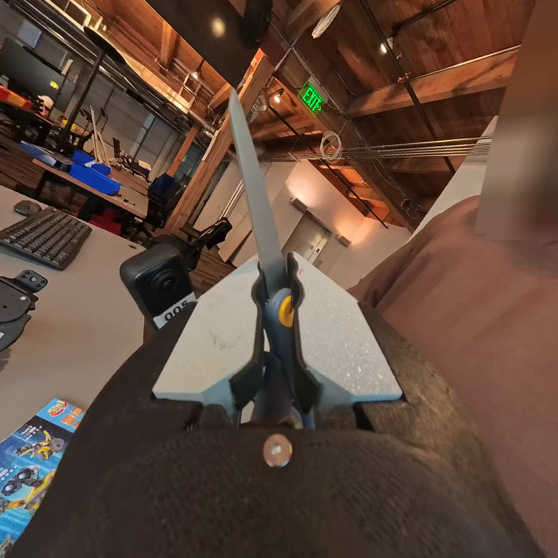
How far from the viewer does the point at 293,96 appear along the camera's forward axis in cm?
336.5

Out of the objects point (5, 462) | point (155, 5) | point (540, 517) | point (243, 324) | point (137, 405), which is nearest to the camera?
point (137, 405)

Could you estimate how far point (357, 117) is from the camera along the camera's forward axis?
146.14 inches

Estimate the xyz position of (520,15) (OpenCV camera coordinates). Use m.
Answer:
(1.781, -1.938, 1.812)

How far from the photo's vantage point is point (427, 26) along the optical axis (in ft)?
7.273

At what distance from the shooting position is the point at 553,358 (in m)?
0.167

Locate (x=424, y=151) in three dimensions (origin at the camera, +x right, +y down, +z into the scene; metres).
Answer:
(1.673, -1.456, 2.827)

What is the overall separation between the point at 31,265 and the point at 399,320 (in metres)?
0.814

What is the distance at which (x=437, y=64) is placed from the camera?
247.8 cm

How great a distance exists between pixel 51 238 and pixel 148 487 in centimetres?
94.3

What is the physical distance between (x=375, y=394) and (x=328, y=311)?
3.3cm

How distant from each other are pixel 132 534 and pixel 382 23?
3640 millimetres

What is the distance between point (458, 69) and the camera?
234.4 cm

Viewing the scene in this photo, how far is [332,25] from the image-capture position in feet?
8.988

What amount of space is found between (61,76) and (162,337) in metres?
7.551

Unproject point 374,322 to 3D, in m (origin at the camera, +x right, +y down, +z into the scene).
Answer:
(0.033, 0.015, 0.086)

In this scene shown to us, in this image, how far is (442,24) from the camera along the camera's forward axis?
214.7 centimetres

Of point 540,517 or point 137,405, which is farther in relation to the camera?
point 540,517

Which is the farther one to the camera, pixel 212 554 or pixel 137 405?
pixel 137 405

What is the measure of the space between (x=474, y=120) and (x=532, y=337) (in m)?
3.773

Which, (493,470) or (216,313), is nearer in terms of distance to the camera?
(493,470)

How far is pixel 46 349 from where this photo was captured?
0.429m

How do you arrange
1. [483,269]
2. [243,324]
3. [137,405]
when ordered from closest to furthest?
[137,405] → [243,324] → [483,269]
